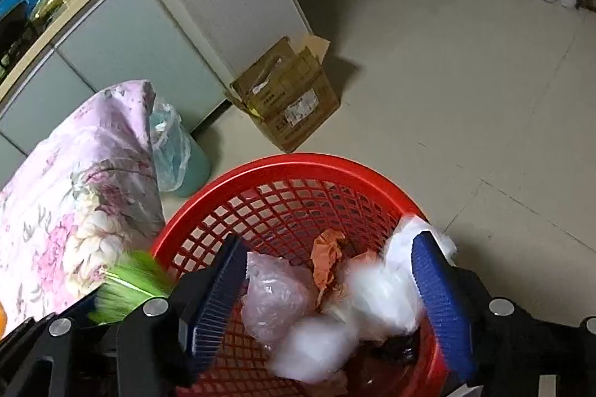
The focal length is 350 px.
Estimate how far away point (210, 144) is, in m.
1.344
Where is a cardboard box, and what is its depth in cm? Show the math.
Position in the image: (287, 94)
Endpoints: (255, 124), (323, 59)
Apparent size = √((323 − 255)² + (124 − 59)²) = 94 px
Actual size ≈ 29.4 cm
Depth = focal length × actual size / apparent size = 350 × 29.4 / 94 = 109.5 cm
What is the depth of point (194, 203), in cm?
23.2
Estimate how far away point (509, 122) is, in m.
0.929
